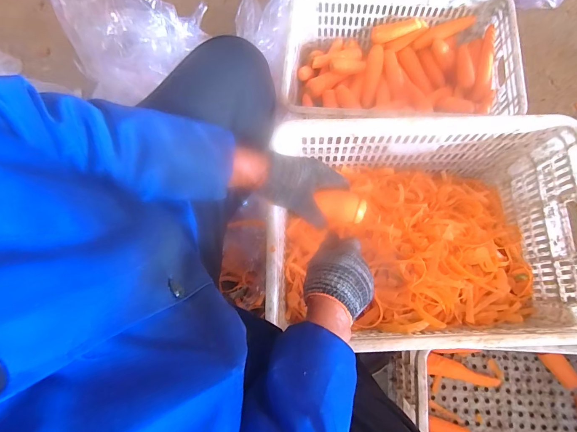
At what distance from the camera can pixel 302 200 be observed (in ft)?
1.423

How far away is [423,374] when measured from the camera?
526 mm

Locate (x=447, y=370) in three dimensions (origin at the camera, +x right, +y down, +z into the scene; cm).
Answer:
(38.7, 37.4, 71.4)

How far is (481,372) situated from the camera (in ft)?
2.429

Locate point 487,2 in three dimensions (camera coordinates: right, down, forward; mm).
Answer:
(491, -522, 741)

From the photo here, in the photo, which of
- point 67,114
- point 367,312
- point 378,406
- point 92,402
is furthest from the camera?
point 367,312

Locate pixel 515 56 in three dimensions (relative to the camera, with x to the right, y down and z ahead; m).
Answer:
(0.512, -0.357, 0.670)

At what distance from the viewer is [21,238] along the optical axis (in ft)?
0.661

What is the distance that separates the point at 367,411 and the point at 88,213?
1.236ft

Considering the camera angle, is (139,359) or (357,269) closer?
(139,359)

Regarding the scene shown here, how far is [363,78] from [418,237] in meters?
0.474

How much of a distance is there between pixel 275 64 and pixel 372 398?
73.1 centimetres

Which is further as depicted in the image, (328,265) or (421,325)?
(421,325)

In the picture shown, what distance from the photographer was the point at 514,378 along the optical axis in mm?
736

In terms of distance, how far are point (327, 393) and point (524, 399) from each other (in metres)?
0.738

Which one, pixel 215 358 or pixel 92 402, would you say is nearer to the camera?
pixel 92 402

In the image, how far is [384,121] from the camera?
60.0 centimetres

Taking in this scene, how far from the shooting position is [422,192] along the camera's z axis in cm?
76.2

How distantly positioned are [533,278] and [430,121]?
44.4 centimetres

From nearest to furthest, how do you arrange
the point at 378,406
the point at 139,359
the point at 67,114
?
the point at 139,359
the point at 67,114
the point at 378,406

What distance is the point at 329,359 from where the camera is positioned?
336 millimetres

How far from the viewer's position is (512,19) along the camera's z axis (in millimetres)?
702

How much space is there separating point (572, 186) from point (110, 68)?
3.589 ft
